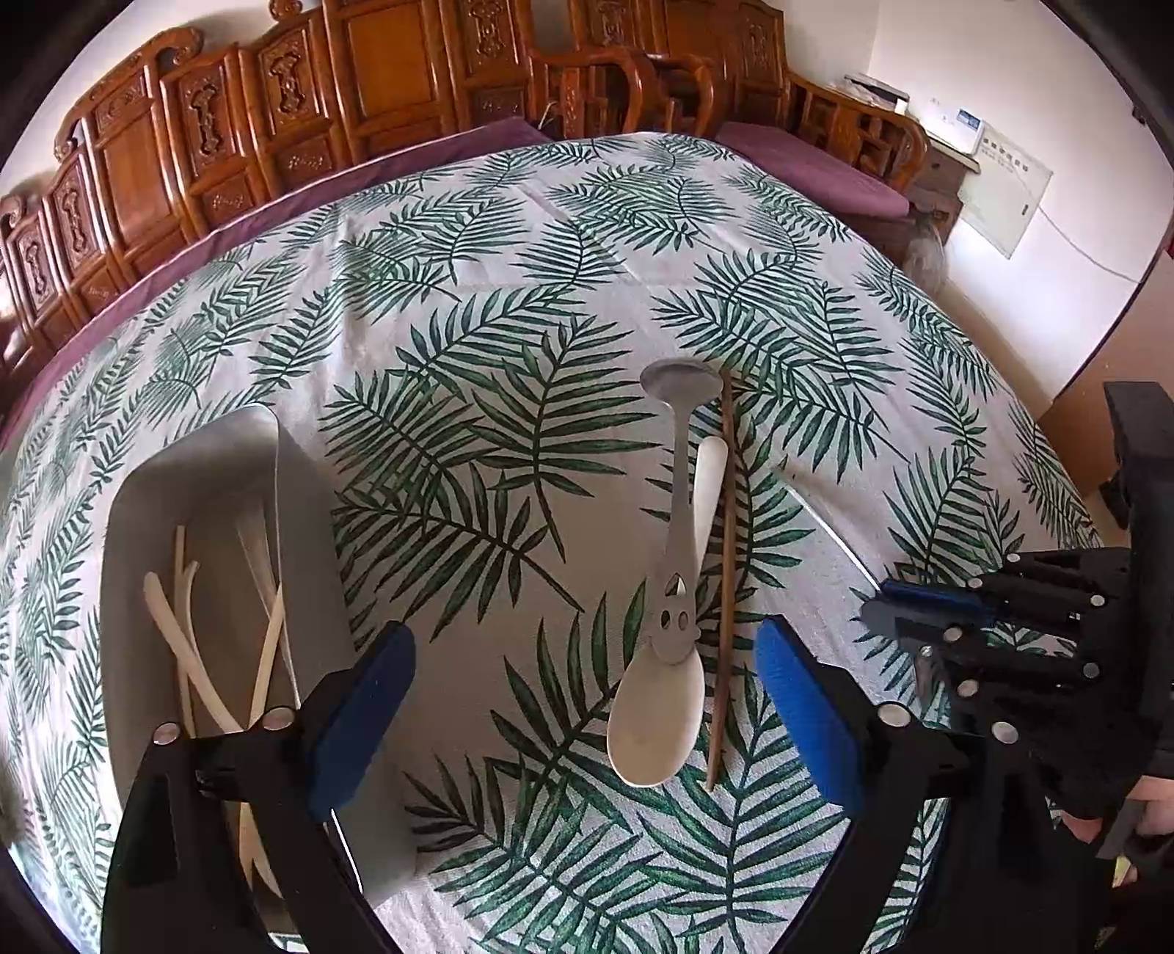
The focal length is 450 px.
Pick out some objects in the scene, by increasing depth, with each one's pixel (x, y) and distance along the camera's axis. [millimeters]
white plastic spoon: [655, 715], 143 mm
wooden chopstick: [721, 697], 157 mm
beige plastic utensil: [712, 453], 201 mm
metal spoon: [684, 384], 233 mm
purple seat cushion: [834, 185], 671 mm

